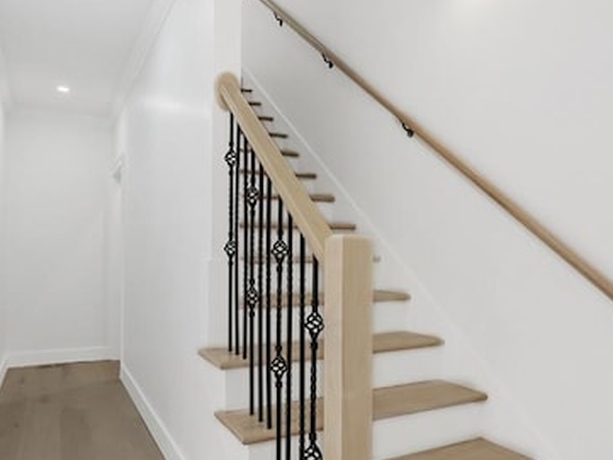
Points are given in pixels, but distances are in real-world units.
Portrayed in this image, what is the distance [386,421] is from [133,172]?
3.19 meters

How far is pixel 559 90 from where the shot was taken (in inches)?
75.0

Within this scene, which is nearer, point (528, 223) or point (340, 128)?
point (528, 223)

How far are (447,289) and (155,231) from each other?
1905mm

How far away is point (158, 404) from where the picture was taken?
3078 millimetres

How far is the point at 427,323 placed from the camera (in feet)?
8.02

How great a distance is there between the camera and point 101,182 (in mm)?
5750

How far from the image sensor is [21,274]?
17.4ft

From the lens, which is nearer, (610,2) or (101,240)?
(610,2)

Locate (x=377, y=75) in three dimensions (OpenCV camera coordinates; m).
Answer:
(0.39, -0.85, 2.86)

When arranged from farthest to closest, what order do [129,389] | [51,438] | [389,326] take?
[129,389] → [51,438] → [389,326]

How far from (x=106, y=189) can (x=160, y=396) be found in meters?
3.41

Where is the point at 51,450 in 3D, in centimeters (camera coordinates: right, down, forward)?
(-154, 134, 292)

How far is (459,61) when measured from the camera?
2.34m

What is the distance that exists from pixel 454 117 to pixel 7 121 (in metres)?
4.89

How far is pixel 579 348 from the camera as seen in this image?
1.80 metres

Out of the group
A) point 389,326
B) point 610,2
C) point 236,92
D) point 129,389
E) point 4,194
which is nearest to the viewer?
point 610,2

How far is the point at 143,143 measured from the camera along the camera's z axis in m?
3.84

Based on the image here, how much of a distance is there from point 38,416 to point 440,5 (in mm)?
3695

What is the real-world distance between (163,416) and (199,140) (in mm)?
1671

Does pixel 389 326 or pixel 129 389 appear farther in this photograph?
pixel 129 389

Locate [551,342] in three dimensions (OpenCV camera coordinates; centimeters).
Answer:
(92, 43, 190)

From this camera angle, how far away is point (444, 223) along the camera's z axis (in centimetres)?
240
